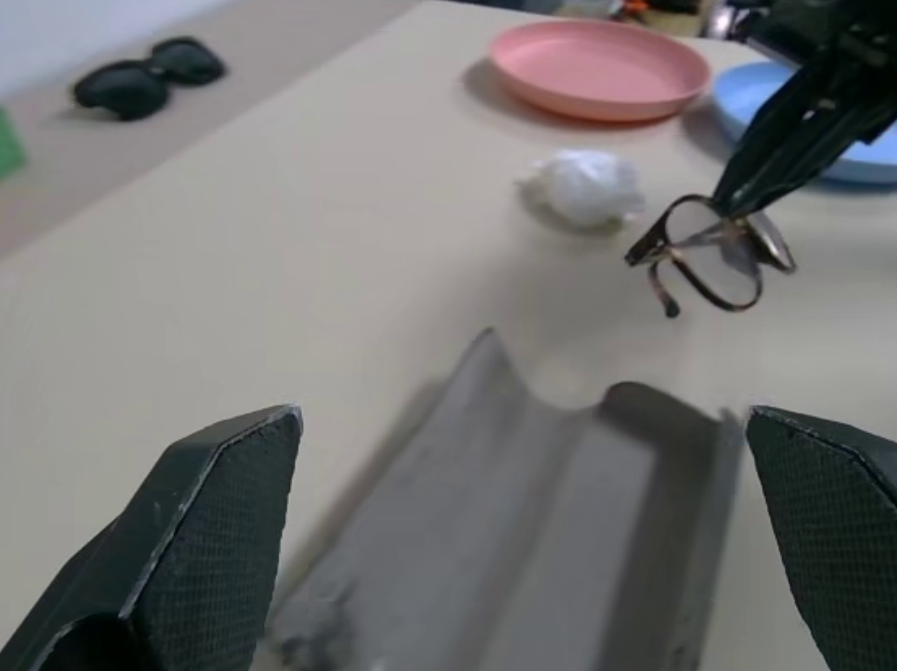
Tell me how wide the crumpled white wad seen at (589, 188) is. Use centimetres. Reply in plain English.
The width across the crumpled white wad seen at (589, 188) works out to 4.9 cm.
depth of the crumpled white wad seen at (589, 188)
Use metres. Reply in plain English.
The distance between the lens and the crumpled white wad seen at (589, 188) is 0.372 m.
